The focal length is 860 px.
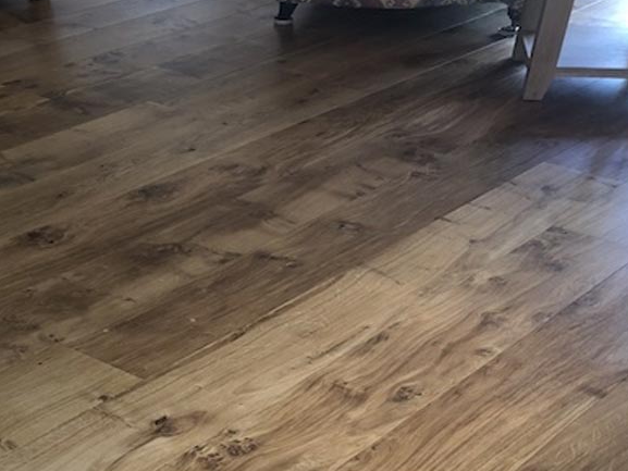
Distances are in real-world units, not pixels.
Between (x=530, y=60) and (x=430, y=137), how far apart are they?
0.42 m

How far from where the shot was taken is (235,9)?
324 centimetres

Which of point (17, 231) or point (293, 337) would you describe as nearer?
point (293, 337)

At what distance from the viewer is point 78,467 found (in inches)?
51.1

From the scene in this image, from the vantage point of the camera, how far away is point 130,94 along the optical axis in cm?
256

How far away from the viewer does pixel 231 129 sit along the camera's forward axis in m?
2.35

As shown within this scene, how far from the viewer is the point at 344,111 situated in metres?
2.47

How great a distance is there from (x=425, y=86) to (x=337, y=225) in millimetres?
868

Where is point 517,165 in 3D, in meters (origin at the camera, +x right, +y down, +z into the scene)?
(0.51, -0.17, 2.19)

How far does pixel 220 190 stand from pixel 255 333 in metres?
0.56

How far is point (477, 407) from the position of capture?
1427mm

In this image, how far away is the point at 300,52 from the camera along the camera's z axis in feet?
9.40

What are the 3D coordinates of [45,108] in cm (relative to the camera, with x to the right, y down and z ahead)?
(-77, -37, 246)

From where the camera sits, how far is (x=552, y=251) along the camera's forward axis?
184 cm

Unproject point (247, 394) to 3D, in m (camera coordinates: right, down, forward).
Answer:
(-0.11, 0.27, 1.44)

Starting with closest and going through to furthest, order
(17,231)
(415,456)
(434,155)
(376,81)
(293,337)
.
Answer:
(415,456) → (293,337) → (17,231) → (434,155) → (376,81)

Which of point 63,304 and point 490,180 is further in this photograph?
point 490,180

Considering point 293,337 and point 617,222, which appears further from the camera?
point 617,222

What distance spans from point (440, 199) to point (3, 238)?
990mm

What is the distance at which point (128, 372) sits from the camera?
4.87 ft

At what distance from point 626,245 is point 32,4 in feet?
7.91

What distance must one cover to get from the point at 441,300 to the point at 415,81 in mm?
1148

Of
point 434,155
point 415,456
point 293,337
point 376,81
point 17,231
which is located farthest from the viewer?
point 376,81
